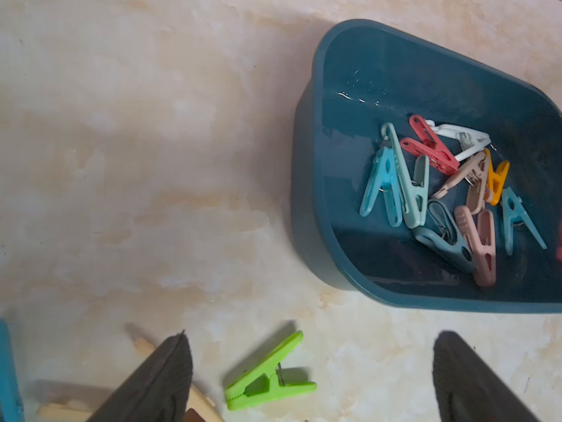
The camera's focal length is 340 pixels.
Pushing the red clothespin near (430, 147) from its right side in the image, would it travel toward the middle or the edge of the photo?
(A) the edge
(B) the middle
(B) the middle
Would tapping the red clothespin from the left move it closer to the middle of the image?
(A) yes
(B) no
(B) no
